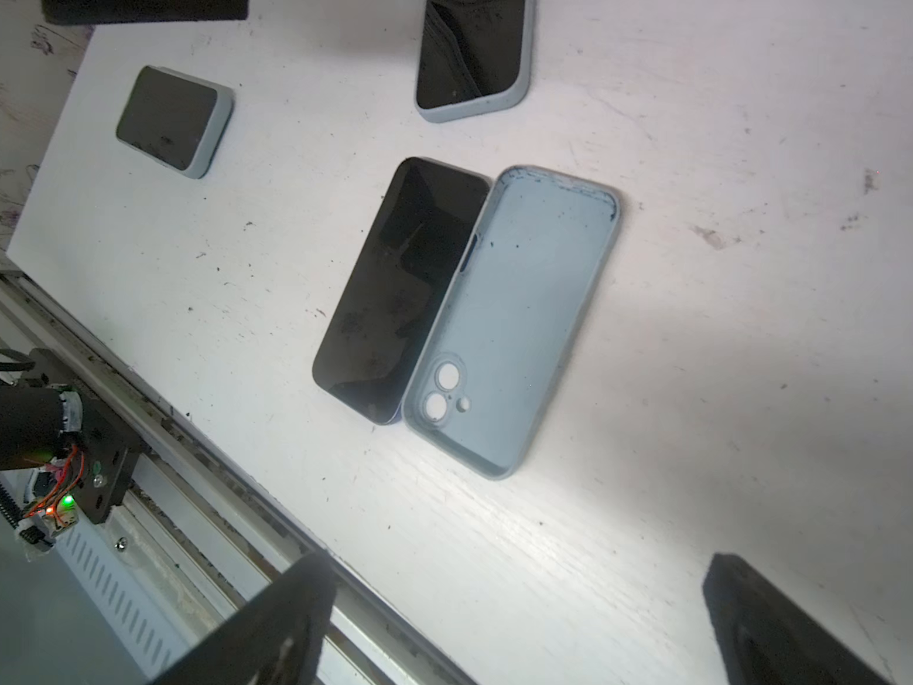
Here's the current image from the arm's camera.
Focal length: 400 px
the grey phone case located at (505,326) along-axis offset from the gripper tips = 13.7 cm
L/R offset from the fingertips to the grey phone case located at (505,326) = 0.3 cm to the left
